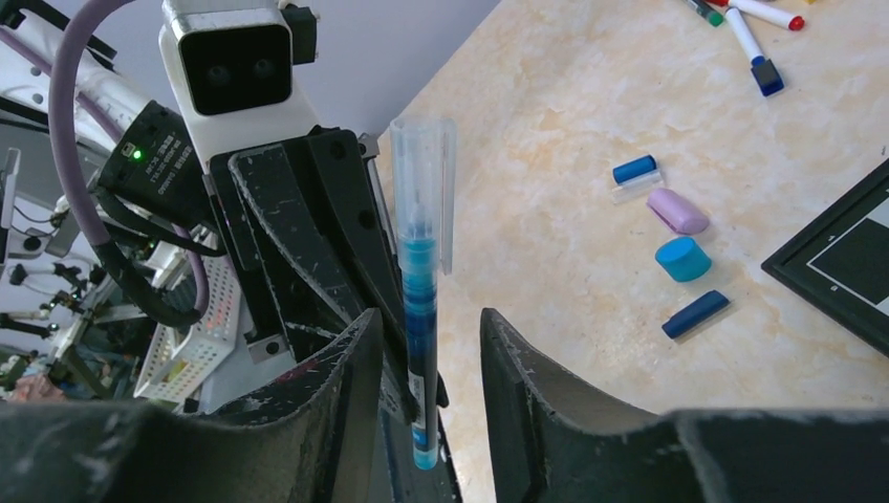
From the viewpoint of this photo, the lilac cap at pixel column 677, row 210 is thirty-one centimetres away.
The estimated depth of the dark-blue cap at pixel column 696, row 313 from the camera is twenty-eight centimetres.
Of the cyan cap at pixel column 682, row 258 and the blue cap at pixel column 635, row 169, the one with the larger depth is the blue cap.
